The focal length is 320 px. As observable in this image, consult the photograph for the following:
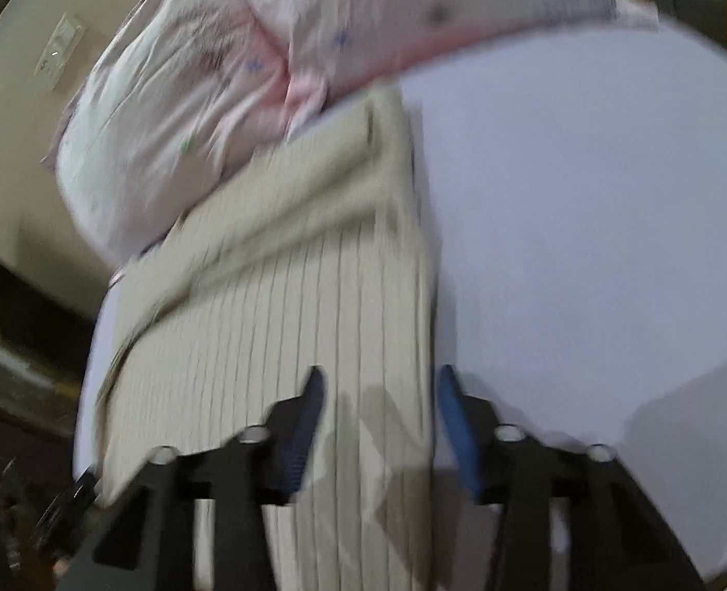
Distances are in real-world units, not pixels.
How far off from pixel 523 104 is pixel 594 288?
0.15m

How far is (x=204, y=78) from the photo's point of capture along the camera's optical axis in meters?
0.27

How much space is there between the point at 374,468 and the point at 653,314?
0.428ft

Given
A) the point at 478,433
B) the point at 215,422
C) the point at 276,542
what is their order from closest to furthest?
the point at 478,433
the point at 276,542
the point at 215,422

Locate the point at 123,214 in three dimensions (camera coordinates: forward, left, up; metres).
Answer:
(0.362, 0.361, 0.121)

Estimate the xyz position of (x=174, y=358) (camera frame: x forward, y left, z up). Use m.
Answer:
(0.247, 0.172, -0.056)

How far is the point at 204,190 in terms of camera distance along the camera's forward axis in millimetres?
370

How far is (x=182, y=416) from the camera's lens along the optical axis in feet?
0.68

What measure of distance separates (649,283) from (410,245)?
0.385ft

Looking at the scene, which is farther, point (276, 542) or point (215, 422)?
point (215, 422)

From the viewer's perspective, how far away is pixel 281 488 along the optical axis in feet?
0.20

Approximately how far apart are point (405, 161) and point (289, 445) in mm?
175

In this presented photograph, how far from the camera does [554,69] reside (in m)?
0.17

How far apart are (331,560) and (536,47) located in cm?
41.3

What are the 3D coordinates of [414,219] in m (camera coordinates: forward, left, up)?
(0.167, -0.027, 0.041)

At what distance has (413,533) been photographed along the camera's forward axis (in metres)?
0.10

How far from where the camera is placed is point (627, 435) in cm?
7.3

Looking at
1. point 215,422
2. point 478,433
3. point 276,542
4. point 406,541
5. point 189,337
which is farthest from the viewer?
point 189,337

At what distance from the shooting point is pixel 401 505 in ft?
0.34

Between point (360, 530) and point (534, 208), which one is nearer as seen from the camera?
point (360, 530)

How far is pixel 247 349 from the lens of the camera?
0.20 metres

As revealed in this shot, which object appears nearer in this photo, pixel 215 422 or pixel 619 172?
pixel 619 172
